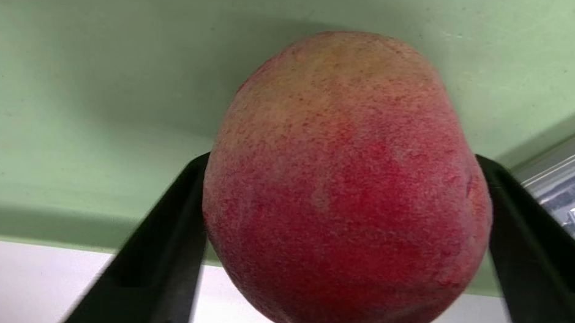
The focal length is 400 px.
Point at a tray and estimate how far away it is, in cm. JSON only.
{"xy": [66, 84], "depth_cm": 12.5}
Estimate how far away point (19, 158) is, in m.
0.140
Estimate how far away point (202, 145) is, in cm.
13.6
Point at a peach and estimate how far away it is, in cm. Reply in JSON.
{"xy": [345, 189], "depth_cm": 7.4}
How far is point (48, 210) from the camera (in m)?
0.152
